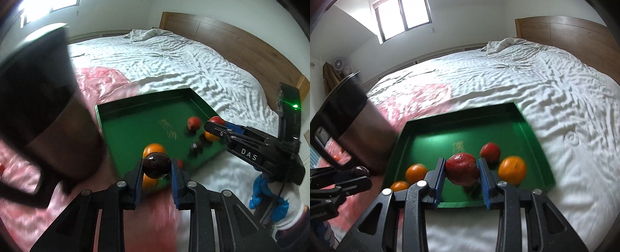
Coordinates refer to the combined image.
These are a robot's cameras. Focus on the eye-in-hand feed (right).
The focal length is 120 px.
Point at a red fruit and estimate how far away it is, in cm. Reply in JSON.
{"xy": [490, 152], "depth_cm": 19.5}
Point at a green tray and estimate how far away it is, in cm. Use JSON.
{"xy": [534, 140], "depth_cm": 19.1}
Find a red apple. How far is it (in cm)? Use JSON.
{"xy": [462, 171], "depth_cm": 10.1}
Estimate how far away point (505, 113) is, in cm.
29.5
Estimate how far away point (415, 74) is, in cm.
82.0
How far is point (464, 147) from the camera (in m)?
0.248
